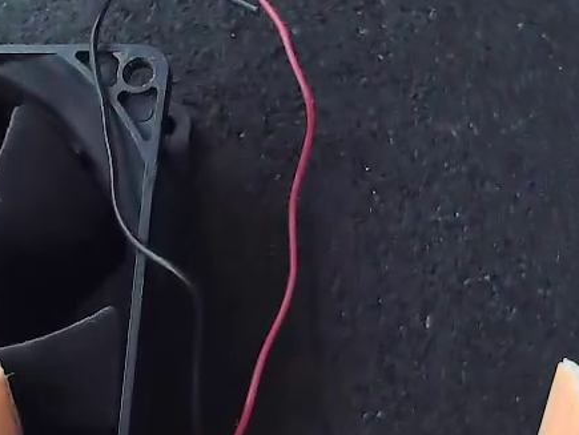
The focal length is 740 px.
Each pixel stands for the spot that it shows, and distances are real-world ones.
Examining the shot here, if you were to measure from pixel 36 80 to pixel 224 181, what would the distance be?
45mm

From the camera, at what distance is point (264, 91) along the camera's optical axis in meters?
0.150

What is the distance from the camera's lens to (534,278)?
14.3cm

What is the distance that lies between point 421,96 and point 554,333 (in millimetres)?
57

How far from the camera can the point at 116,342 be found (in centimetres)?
11.6

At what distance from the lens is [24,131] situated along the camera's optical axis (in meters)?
0.118

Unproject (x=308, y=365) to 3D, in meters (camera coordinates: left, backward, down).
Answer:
(-0.004, -0.139, 0.028)

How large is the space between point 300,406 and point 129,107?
6.5cm

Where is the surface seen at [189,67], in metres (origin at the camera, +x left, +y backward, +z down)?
(0.021, -0.151, -0.032)

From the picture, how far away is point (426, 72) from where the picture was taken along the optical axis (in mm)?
152

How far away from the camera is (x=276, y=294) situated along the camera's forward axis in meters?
0.142

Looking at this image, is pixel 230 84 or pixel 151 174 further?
pixel 230 84

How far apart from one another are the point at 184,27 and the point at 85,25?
0.073 ft

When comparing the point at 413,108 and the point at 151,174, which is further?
the point at 413,108

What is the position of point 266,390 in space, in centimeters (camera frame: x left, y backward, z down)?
(0.4, -13.8, 3.3)

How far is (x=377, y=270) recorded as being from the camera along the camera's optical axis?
14.3 centimetres

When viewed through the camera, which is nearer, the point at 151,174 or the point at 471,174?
the point at 151,174

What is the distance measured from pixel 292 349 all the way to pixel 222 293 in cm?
1.7

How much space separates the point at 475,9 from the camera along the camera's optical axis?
0.510 ft

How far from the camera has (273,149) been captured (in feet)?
0.484

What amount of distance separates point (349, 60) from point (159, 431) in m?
0.085
